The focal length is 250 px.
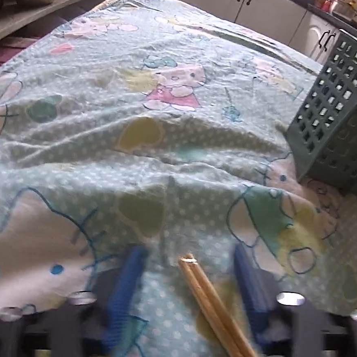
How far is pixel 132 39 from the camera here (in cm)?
28.8

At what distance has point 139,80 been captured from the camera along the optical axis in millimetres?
221

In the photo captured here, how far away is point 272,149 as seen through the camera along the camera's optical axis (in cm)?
21.0

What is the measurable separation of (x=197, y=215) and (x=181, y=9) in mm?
494

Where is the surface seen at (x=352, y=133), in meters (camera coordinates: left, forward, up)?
(-0.133, 0.159, 0.037)

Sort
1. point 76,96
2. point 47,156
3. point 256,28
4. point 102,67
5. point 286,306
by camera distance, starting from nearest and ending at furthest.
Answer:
point 286,306 < point 47,156 < point 76,96 < point 102,67 < point 256,28

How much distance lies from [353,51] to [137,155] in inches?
7.24

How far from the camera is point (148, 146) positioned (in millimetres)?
170

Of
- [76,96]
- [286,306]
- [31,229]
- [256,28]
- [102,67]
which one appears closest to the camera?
[286,306]

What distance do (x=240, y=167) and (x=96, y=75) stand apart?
149 millimetres

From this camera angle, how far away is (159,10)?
0.412 m

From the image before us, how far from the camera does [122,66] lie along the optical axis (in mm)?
229

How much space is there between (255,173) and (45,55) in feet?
0.779

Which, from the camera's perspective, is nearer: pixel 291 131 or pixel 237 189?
pixel 237 189

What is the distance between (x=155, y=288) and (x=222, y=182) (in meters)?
0.081

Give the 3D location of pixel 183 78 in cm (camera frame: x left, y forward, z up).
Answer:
(-0.4, 24.3, 10.1)

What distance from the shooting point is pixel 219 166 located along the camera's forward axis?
0.175 m

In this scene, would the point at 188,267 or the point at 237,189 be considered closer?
the point at 188,267

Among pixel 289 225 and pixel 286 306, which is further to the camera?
pixel 289 225

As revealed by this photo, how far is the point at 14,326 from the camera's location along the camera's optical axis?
5.9 cm

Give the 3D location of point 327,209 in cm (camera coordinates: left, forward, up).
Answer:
(-12.3, 18.1, -2.4)

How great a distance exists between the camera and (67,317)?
65 millimetres
